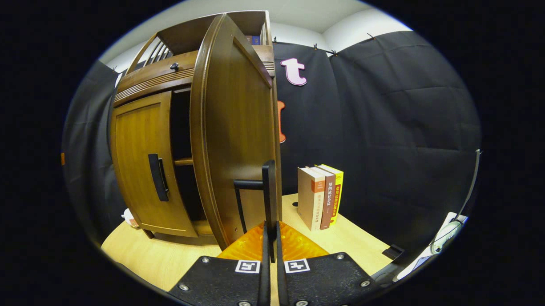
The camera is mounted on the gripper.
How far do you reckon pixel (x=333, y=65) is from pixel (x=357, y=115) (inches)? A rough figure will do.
That's roughly 26 in.
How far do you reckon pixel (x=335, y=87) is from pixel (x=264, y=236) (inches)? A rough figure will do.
That's roughly 51 in.
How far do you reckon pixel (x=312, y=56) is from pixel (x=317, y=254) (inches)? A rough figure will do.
That's roughly 58 in.
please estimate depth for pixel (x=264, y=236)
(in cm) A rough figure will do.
Looks like 10 cm.
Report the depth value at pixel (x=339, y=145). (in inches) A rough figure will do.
Roughly 42 in.
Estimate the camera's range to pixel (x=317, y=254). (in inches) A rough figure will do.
3 in from the camera.
